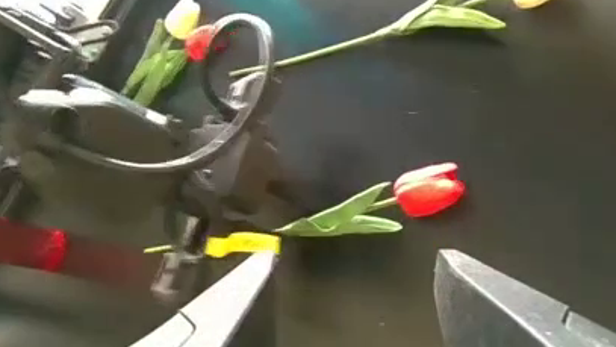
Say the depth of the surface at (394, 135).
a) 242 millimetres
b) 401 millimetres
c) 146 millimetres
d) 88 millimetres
b)
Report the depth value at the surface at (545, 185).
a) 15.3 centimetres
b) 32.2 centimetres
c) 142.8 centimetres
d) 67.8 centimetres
b)
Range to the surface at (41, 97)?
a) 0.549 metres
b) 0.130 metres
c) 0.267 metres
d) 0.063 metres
c)
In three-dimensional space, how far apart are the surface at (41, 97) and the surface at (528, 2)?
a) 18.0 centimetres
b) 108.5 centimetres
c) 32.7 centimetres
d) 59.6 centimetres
c)
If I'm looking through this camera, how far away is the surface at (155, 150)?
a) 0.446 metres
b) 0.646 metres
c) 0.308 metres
c)
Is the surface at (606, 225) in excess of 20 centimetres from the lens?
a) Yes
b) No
a)
